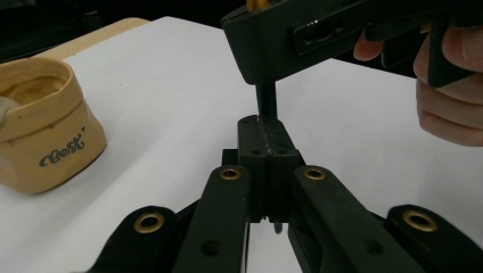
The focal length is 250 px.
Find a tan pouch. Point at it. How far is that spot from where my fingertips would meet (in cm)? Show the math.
Where the fingertips would meet: pixel (263, 141), depth ≈ 11.2 cm
Tan pouch: pixel (52, 138), depth ≈ 17.6 cm
Forward = object depth - fingertip depth = 17.6 - 11.2 = 6.4 cm
Right of the fingertips ≈ -14.6 cm
Down from the fingertips ≈ -0.1 cm
Total distance = sqrt(forward^2 + right^2 + down^2) = sqrt(6.4^2 + (-14.6)^2 + (-0.1)^2) = 15.9 cm
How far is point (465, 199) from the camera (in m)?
0.21
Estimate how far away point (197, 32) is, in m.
0.42
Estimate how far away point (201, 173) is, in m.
0.22
